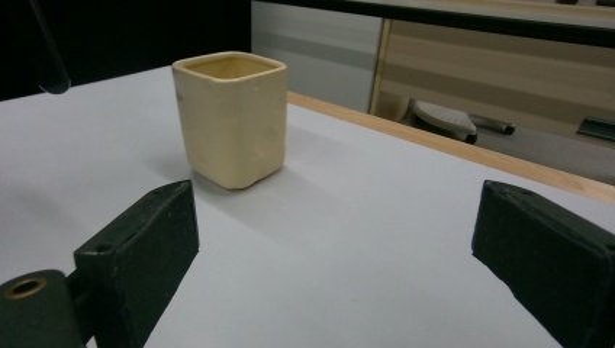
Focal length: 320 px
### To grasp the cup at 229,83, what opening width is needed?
around 9.6 cm

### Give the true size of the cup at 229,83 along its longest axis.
around 13.7 cm

